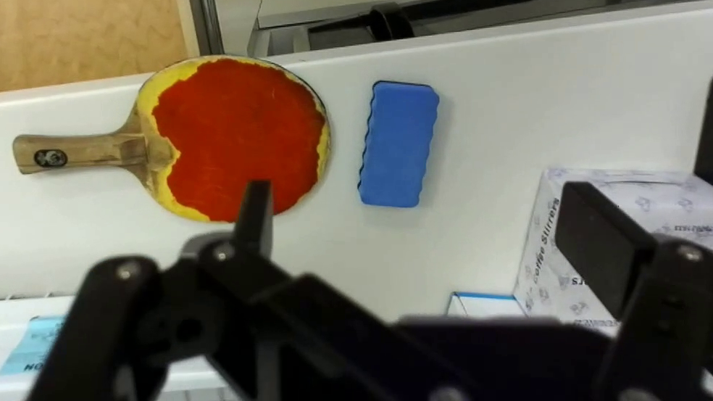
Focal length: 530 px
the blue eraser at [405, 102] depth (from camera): 43 cm.
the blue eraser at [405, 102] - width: 6 cm.
